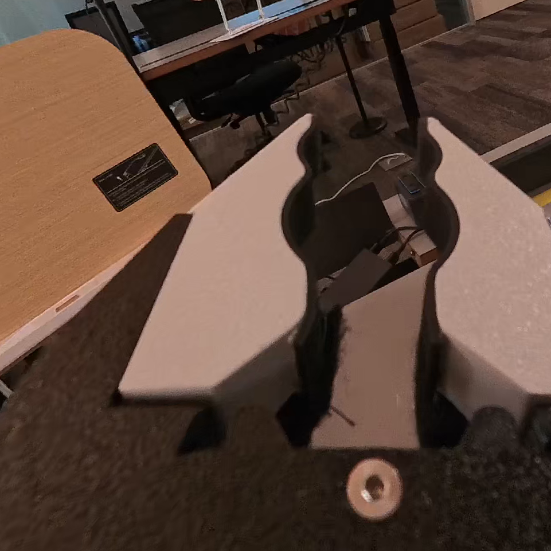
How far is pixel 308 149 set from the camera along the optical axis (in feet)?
0.375

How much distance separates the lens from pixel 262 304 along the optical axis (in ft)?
0.262

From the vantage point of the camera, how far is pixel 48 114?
452 mm

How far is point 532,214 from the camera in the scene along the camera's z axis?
0.085 meters

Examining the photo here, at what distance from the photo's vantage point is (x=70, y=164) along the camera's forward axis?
46.3 cm

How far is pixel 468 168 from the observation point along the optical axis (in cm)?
9.8

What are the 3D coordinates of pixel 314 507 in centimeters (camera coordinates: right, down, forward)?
(0.5, 2.3, 5.5)

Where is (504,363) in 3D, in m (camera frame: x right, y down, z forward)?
(0.033, 0.012, 0.066)

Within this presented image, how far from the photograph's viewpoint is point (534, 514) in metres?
0.050

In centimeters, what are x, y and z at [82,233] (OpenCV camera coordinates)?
(-16.9, -4.9, 47.2)

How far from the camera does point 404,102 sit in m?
2.048

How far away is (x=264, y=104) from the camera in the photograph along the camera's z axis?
91.58 inches
